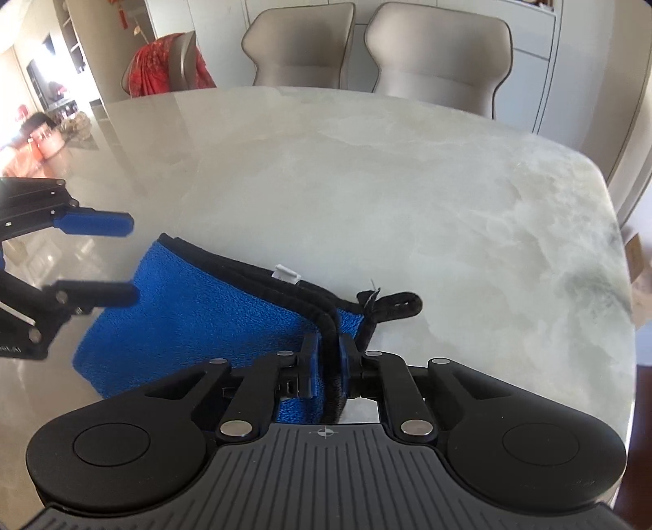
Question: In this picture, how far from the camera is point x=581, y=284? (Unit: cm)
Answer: About 18.5 cm.

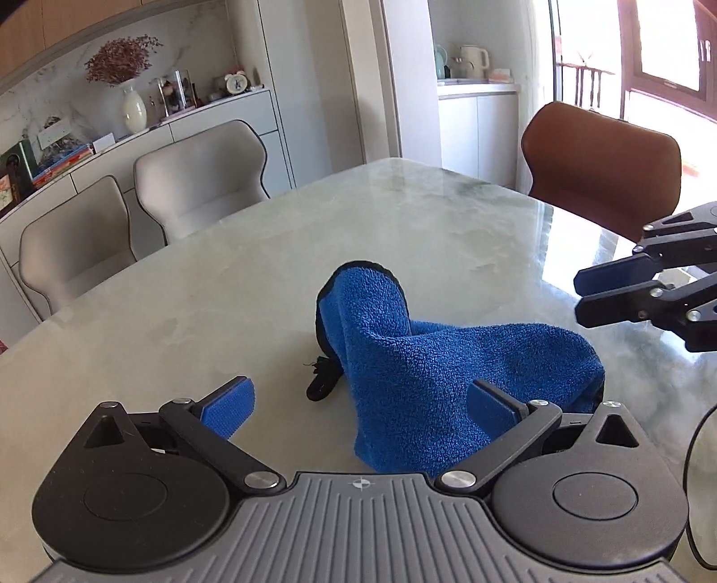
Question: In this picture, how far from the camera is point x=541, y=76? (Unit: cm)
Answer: About 149.4 cm.

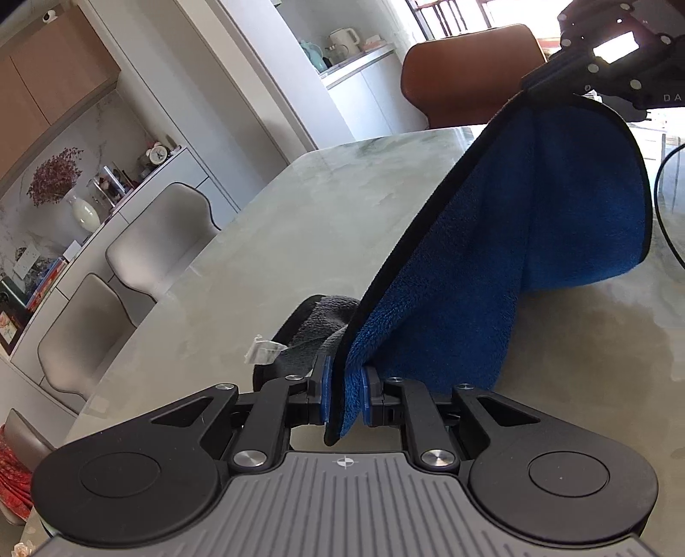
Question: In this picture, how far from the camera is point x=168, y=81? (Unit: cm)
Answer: About 103.1 cm.

